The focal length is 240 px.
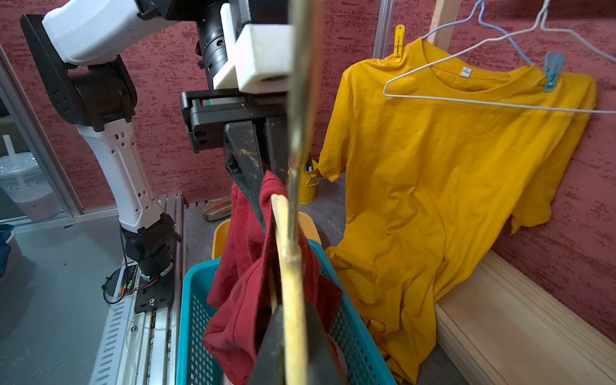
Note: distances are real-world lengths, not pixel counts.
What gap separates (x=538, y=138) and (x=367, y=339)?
16.96 inches

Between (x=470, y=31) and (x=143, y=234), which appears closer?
(x=143, y=234)

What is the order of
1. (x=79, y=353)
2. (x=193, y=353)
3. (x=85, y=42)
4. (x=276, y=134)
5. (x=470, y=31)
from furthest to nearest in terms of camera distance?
(x=470, y=31)
(x=79, y=353)
(x=193, y=353)
(x=85, y=42)
(x=276, y=134)

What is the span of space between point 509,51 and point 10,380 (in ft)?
3.511

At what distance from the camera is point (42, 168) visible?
58.3 centimetres

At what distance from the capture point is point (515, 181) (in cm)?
45.8

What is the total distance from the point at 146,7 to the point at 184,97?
0.134 meters

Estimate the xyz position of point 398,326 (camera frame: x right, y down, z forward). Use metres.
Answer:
(0.161, 0.226, 0.456)

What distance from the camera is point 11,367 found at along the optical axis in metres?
0.376

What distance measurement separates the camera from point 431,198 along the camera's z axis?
1.826ft

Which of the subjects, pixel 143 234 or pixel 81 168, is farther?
pixel 81 168

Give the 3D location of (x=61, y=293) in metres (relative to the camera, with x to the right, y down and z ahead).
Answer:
(-0.530, 0.202, 0.484)

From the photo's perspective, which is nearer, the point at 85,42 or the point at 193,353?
the point at 85,42

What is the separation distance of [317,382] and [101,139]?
0.429 metres

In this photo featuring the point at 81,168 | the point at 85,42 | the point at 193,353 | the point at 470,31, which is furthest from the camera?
the point at 81,168

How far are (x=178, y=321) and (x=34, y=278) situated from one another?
367mm

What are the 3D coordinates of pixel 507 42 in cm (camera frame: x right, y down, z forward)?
(41.5, -29.3, 52.0)

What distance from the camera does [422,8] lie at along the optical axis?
0.679 metres

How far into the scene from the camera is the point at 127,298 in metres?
0.486

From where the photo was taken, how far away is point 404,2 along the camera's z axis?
725 millimetres

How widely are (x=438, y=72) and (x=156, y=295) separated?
27.10 inches

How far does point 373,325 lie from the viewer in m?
0.446

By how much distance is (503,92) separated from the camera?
1.412ft
